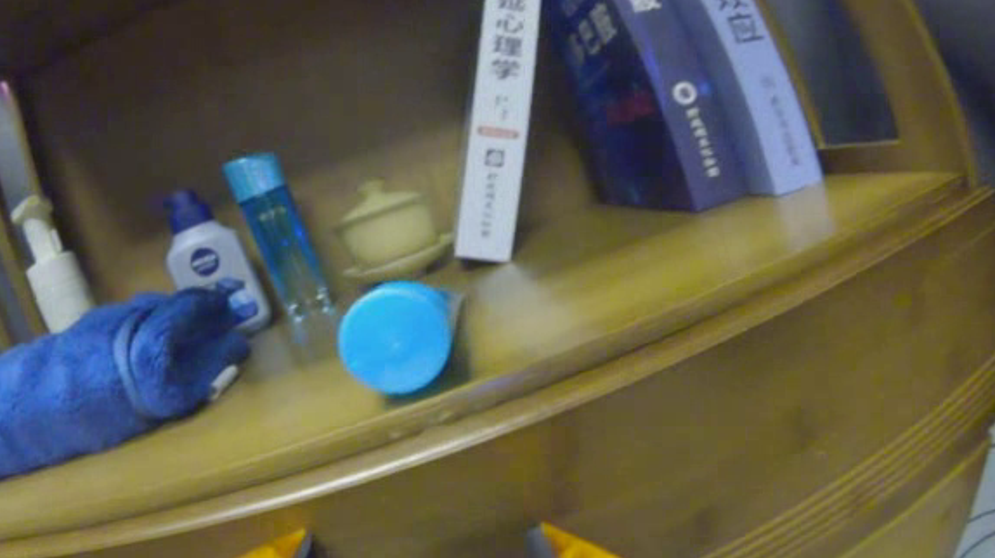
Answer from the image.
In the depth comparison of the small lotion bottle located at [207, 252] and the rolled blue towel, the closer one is the rolled blue towel.
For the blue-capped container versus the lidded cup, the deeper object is the lidded cup.
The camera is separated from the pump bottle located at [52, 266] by fifteen inches.
